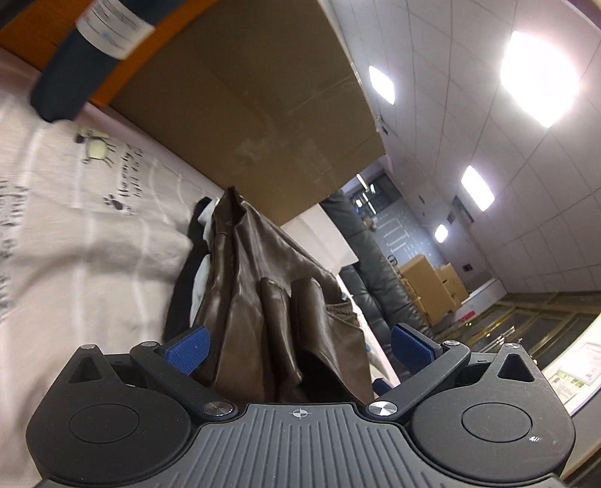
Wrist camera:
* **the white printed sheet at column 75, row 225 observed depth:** 4.8 inches
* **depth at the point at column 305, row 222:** 24.8 inches
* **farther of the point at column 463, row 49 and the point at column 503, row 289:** the point at column 503, row 289
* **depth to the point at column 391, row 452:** 1.8 inches
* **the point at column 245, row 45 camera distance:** 10.1 inches
